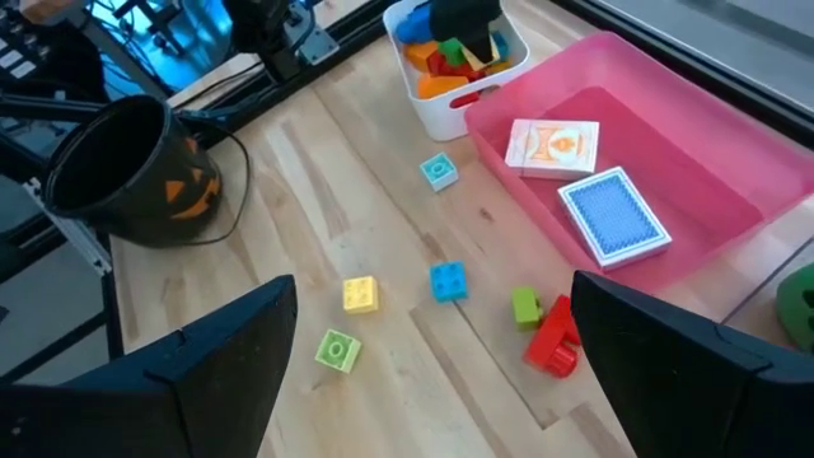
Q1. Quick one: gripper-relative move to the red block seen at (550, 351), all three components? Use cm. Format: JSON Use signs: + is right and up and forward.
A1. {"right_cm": 10.8, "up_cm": -16.1, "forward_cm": 18.6}

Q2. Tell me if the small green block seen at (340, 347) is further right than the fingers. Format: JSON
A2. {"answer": false}

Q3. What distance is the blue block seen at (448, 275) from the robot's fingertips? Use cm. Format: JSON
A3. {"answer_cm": 30.3}

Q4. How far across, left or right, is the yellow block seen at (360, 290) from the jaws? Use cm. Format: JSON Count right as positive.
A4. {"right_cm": -5.7}

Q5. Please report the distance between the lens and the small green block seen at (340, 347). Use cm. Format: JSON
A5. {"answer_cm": 40.3}

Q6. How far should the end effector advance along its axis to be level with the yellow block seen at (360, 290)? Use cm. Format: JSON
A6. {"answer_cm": 28.3}

